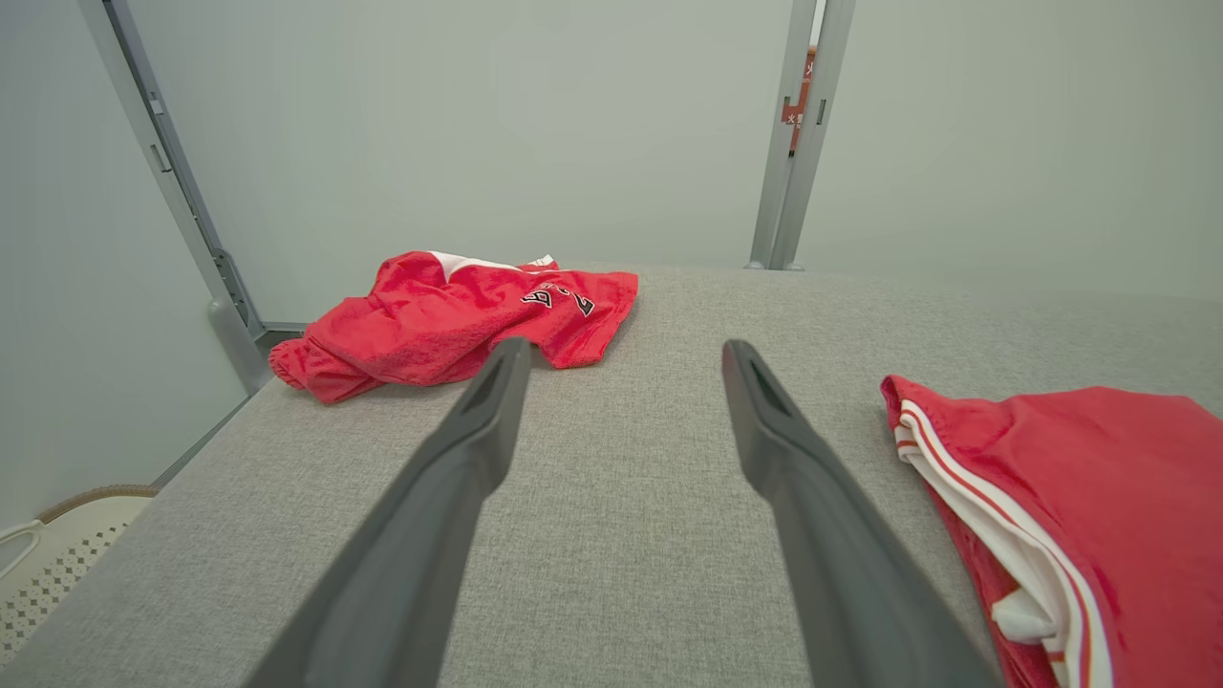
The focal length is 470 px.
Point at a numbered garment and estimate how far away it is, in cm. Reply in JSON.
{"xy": [414, 335], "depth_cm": 29.7}
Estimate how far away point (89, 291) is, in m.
0.49
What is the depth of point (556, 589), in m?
0.21
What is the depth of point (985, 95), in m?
0.64
